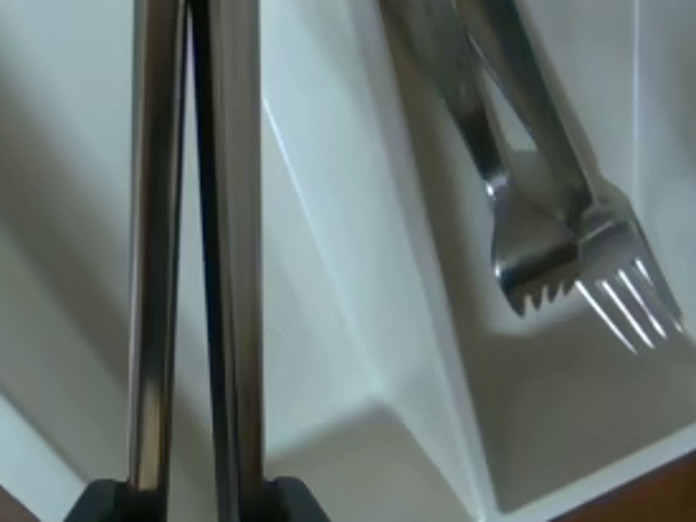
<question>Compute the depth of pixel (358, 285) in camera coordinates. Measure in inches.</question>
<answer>Estimated at 10.1 in.</answer>
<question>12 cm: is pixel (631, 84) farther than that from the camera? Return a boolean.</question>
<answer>True</answer>
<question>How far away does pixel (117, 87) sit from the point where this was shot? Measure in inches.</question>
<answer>Maybe 7.4 in.</answer>
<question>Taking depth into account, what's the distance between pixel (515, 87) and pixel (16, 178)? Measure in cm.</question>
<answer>Straight line: 13.7 cm.</answer>
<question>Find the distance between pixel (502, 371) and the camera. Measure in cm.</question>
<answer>I'd estimate 32.1 cm.</answer>
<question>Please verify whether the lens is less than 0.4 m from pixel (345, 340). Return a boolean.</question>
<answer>True</answer>
